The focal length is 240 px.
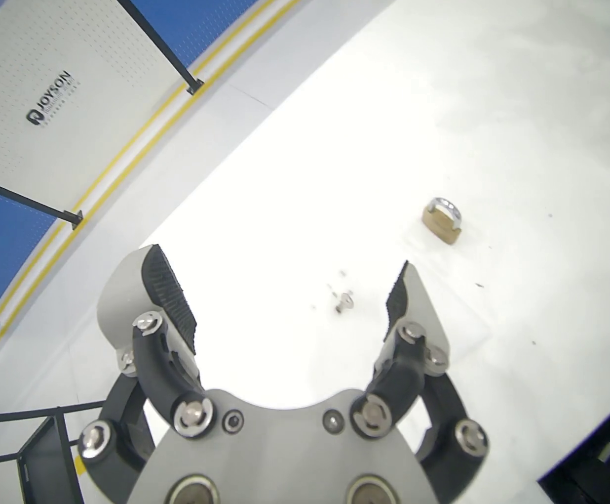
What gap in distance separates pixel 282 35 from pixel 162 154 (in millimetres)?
1175

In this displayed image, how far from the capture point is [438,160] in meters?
0.317

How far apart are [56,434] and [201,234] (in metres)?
0.950

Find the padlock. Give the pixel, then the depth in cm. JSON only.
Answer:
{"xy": [440, 220], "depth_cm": 26.1}

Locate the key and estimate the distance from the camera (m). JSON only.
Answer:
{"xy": [343, 303], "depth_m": 0.296}

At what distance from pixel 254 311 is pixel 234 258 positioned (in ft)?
0.311

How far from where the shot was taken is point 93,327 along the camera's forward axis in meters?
1.364

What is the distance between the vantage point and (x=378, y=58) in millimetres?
408

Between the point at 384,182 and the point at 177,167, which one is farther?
the point at 177,167

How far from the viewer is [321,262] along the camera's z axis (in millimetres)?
324

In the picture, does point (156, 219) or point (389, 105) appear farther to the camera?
point (156, 219)

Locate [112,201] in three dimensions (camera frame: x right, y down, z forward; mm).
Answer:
(-1461, -386, 1666)

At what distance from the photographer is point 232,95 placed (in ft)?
5.082

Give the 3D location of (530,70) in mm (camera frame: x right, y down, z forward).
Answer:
(317, -253, 313)

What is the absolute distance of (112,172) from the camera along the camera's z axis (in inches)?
69.62

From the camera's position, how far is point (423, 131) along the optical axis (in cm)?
33.7

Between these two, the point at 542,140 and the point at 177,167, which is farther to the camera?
the point at 177,167

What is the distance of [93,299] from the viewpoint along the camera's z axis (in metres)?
1.443

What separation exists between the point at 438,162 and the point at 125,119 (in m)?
2.186
